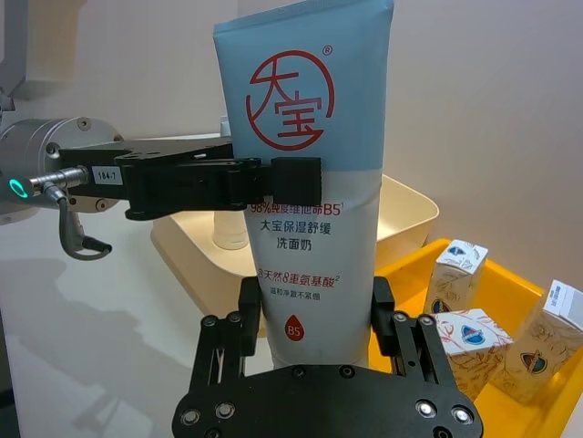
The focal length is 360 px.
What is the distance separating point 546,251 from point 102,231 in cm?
54.3

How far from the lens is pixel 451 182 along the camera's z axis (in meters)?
0.488

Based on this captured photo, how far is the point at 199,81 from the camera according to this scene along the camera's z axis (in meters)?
0.755

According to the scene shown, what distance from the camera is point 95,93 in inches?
25.42

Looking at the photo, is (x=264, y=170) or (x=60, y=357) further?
(x=60, y=357)

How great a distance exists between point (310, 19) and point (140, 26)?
65.4 cm

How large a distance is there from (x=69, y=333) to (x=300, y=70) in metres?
0.324

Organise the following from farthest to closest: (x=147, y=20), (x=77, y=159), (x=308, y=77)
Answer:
(x=147, y=20) > (x=77, y=159) > (x=308, y=77)

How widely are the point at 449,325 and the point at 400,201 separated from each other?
1.033 feet

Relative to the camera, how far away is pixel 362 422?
0.104 metres

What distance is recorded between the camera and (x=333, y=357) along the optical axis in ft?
0.512

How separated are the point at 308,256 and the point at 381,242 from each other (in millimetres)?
273

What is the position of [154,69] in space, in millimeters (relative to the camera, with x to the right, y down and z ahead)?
(-269, -289, 689)

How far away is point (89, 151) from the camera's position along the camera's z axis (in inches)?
6.78

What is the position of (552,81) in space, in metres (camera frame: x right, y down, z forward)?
(0.275, -0.146, 0.376)

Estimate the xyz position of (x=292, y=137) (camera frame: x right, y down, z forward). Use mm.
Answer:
(0, -31, 137)

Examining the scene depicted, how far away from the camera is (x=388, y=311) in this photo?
15.3 centimetres

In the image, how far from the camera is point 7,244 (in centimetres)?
41.2

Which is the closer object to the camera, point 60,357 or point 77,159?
point 77,159

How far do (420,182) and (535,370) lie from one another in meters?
0.289

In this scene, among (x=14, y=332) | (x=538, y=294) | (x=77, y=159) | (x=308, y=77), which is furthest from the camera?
(x=538, y=294)

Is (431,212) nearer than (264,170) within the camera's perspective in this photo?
No

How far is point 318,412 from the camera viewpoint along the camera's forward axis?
0.107m
